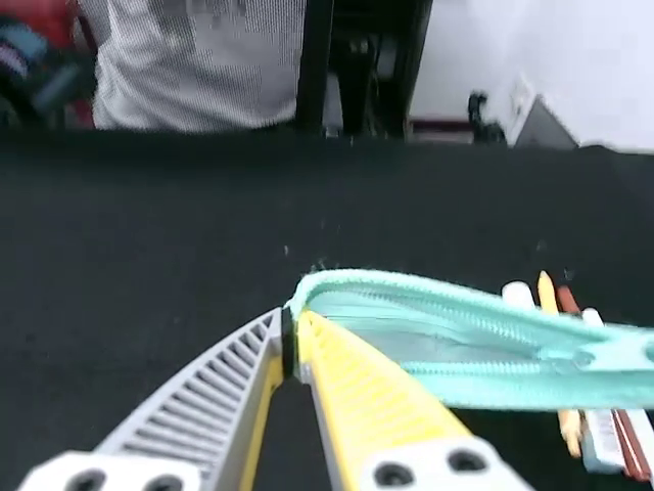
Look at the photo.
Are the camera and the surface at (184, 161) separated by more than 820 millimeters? No.
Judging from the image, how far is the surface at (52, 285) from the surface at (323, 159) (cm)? 24.9
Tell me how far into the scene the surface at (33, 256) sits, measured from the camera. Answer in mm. 349
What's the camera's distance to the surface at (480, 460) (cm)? 7.1
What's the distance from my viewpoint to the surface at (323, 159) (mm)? 442
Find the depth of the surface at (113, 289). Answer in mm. 331
